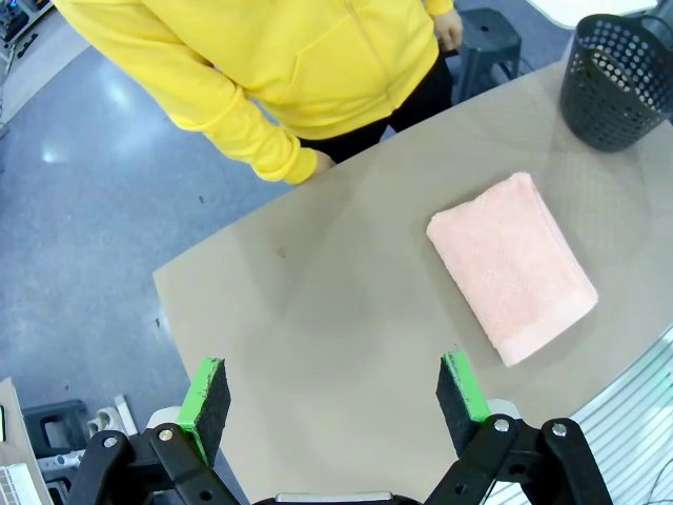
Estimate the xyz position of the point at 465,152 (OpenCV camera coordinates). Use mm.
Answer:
(243, -200, 671)

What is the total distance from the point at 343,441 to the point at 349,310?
0.22 metres

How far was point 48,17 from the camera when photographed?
2.26m

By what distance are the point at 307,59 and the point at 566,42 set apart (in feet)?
6.89

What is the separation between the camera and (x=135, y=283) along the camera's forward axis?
171.7 cm

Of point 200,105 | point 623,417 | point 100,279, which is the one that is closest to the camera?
point 200,105

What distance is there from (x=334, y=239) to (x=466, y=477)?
23.51 inches

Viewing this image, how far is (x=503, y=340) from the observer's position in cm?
53.5

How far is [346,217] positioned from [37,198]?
8.088 ft

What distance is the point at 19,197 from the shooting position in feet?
6.74

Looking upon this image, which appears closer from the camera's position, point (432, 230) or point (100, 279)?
point (432, 230)

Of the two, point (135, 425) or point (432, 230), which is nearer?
point (432, 230)

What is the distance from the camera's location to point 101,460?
0.263 ft

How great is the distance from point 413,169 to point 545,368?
1.383 feet

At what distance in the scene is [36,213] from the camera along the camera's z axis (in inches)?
77.89

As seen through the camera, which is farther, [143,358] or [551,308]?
[143,358]

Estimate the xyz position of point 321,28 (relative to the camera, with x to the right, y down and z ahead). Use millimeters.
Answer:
(-21, -324, 472)

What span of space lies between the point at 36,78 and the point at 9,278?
1.78 meters

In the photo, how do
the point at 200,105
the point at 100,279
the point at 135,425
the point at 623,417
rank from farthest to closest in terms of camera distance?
1. the point at 100,279
2. the point at 135,425
3. the point at 623,417
4. the point at 200,105

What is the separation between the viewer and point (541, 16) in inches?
70.05

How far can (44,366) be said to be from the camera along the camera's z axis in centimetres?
171.0

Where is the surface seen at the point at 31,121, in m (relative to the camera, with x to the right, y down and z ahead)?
(-2.483, -1.115, 2.247)

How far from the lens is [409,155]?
2.248 ft
